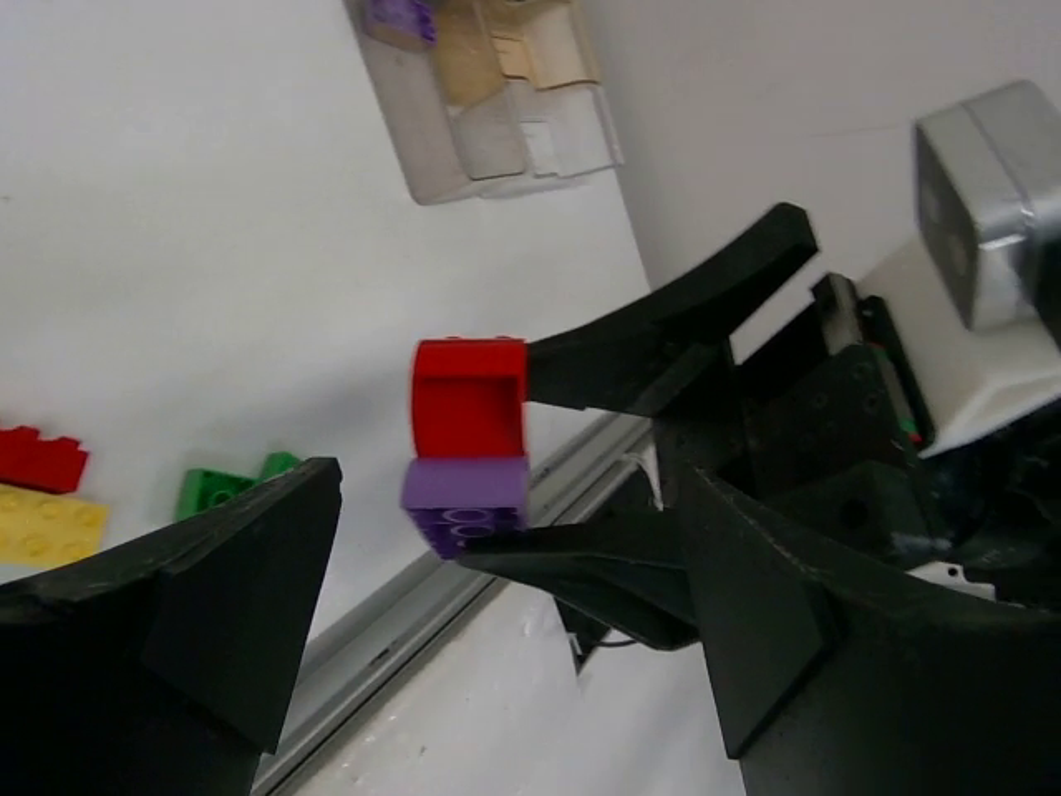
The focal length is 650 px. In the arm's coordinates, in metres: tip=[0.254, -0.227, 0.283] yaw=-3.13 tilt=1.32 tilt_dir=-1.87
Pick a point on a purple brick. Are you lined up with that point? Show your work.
Purple brick: pixel (466, 501)
Spot straight below the gripper: (412, 490)
Gap right in the picture ≈ 0.010 m
Gap up in the picture ≈ -0.003 m
Picture right, in the arm's axes = (cos(yaw), sin(yaw)) = (cos(-3.13), sin(-3.13)) = (-1.000, -0.012)
Picture up, in the arm's axes = (-sin(yaw), cos(yaw)) = (0.012, -1.000)
Move = gap right · picture right + gap up · picture up = 0.010 · (-1.000, -0.012) + (-0.003) · (0.012, -1.000) = (-0.010, 0.003) m
New position = tip + move = (0.254, -0.227) + (-0.010, 0.003) = (0.244, -0.224) m
Distance to move = √((-0.010)² + 0.003²) = 0.010 m
Lined up (within 0.02 m)? 0.010 < 0.02, so yes
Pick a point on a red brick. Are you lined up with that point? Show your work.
Red brick: pixel (468, 397)
Spot straight below the gripper: (412, 490)
Gap right in the picture ≈ 0.013 m
Gap up in the picture ≈ 0.027 m
Picture right, in the arm's axes = (cos(yaw), sin(yaw)) = (cos(-3.13), sin(-3.13)) = (-1.000, -0.012)
Picture up, in the arm's axes = (-sin(yaw), cos(yaw)) = (0.012, -1.000)
Move = gap right · picture right + gap up · picture up = 0.013 · (-1.000, -0.012) + 0.027 · (0.012, -1.000) = (-0.013, -0.027) m
New position = tip + move = (0.254, -0.227) + (-0.013, -0.027) = (0.241, -0.254) m
Distance to move = √((-0.013)² + (-0.027)²) = 0.030 m
Lined up (within 0.02 m)? 0.030 ≥ 0.02, so no
